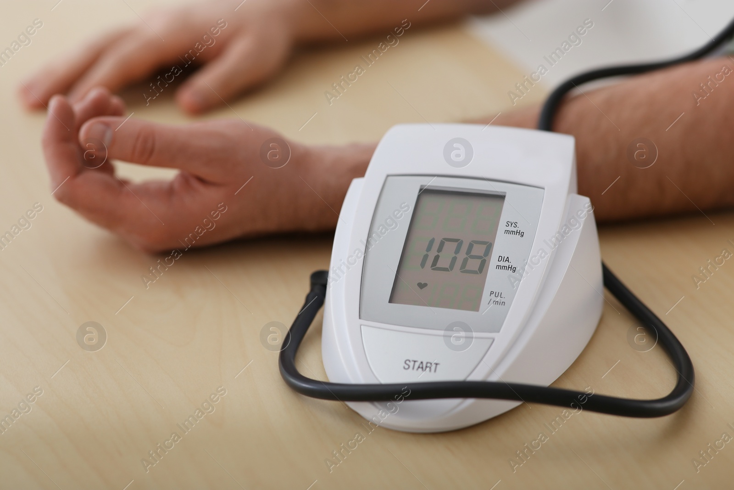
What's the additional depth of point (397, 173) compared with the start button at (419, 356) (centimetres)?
about 5.9 centimeters

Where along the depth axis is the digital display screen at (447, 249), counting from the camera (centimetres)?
about 41.6 centimeters

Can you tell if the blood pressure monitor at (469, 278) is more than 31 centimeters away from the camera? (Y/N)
Y

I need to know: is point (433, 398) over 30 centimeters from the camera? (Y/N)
Y

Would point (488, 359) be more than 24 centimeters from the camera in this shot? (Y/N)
Y

